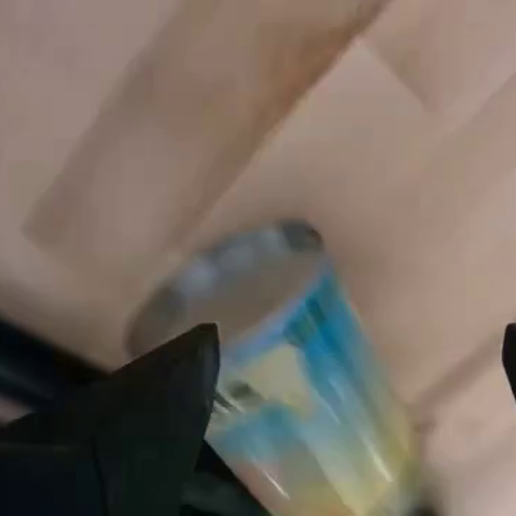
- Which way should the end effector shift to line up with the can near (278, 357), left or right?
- Relative to the gripper, the can near (278, 357) is on the left.
